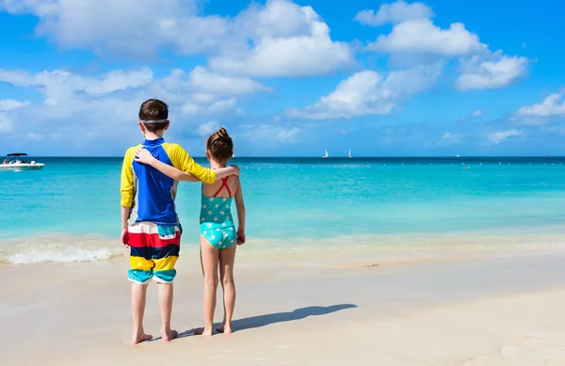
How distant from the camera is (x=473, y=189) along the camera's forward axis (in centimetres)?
2827

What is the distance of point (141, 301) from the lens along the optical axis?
3994mm

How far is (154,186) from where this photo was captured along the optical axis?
3.82 m

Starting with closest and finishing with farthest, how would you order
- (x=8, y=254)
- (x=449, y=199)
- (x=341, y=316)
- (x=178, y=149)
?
(x=178, y=149)
(x=341, y=316)
(x=8, y=254)
(x=449, y=199)

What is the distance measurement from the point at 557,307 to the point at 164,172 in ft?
14.4

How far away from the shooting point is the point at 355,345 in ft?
13.1

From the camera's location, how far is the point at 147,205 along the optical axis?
3818 millimetres

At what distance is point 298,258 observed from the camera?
874 cm

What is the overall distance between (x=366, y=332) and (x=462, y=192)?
23691 mm

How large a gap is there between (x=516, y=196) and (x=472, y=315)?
70.0 ft

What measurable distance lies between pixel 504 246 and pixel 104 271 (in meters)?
8.01

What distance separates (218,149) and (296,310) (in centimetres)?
216

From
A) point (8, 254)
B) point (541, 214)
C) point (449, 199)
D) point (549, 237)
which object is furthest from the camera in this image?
point (449, 199)

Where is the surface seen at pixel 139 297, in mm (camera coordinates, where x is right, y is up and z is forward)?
(-1205, -971, 3977)

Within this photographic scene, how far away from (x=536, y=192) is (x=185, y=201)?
19.4 m

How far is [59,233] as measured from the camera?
11.8 m

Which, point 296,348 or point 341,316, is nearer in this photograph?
point 296,348

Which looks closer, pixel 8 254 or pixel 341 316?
pixel 341 316

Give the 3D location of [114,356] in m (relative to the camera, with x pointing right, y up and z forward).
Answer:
(-1.38, -1.42, 3.85)

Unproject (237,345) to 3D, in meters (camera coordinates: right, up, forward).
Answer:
(-0.38, -1.38, 3.99)

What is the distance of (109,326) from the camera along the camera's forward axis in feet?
15.4

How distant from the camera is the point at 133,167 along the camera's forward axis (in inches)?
151

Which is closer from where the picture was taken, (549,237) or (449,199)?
(549,237)
